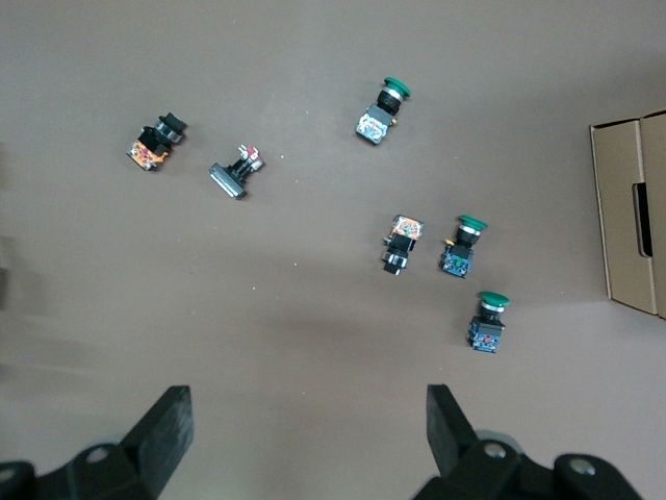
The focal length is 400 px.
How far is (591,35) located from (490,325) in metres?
0.395

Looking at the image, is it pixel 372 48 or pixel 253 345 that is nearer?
pixel 372 48

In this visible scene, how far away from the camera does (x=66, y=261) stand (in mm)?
558

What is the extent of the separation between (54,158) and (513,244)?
633 mm

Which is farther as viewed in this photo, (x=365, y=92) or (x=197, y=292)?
(x=197, y=292)

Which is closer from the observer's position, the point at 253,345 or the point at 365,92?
the point at 365,92

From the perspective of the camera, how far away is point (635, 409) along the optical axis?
586 mm

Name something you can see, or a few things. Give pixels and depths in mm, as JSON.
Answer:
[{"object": "green-capped buttons", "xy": [460, 250], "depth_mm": 527}]

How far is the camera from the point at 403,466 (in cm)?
60.2

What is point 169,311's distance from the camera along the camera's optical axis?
568 mm

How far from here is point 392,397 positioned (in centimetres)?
58.5

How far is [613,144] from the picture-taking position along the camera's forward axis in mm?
491

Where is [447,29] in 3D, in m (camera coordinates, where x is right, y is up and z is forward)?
(0.143, 0.283, 0.510)

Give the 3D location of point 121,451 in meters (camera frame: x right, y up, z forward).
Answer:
(-0.059, -0.055, 0.111)

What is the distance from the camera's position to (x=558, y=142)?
53.0cm

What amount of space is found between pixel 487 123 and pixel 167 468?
529mm

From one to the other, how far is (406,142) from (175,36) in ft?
1.074

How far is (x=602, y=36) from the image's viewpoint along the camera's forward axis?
51.0cm
